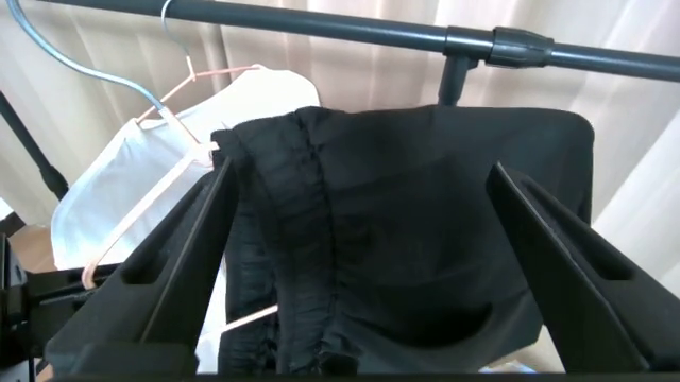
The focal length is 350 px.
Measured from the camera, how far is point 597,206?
0.663 meters

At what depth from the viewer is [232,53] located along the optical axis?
64.1cm

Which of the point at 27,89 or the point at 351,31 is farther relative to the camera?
the point at 27,89

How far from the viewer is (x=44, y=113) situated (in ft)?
3.108

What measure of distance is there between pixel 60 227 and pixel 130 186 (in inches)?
3.06

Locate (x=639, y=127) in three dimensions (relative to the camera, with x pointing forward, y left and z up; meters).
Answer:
(0.540, -0.475, 0.101)

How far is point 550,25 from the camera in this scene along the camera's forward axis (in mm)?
485

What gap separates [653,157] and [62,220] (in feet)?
2.745

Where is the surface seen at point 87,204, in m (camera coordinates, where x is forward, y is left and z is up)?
(0.363, 0.266, -0.013)

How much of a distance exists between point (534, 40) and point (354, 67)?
1.163 feet

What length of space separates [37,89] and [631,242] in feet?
4.712

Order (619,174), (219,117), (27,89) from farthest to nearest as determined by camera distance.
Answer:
(27,89), (619,174), (219,117)

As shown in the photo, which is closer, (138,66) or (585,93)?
(585,93)

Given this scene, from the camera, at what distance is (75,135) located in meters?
0.970

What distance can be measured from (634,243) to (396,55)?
2.019 feet

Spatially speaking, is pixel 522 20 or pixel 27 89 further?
pixel 27 89

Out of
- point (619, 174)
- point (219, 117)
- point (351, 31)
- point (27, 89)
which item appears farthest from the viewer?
point (27, 89)

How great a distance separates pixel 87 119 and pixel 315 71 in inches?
26.88

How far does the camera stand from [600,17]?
0.457 metres

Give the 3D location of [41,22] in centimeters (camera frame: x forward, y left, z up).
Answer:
(69.8, 60.4, 34.5)

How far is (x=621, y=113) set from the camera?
0.534m

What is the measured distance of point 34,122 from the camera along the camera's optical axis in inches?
38.89

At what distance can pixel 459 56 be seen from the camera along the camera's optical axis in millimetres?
316
